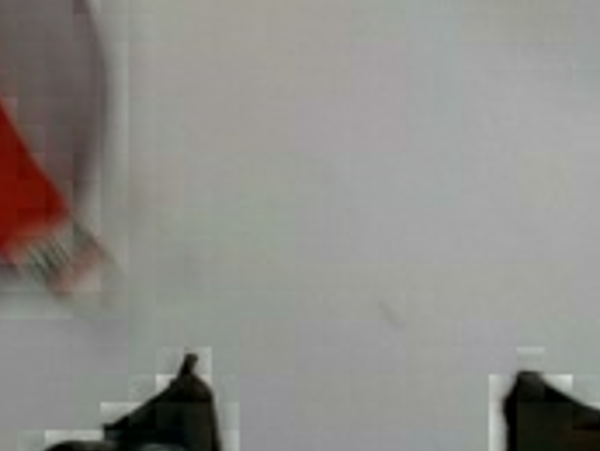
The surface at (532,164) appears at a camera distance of fifty-six centimetres.
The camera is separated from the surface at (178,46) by fifty-four centimetres.
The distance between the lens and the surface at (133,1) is fifty-three centimetres.
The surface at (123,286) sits fifty-three centimetres from the camera.
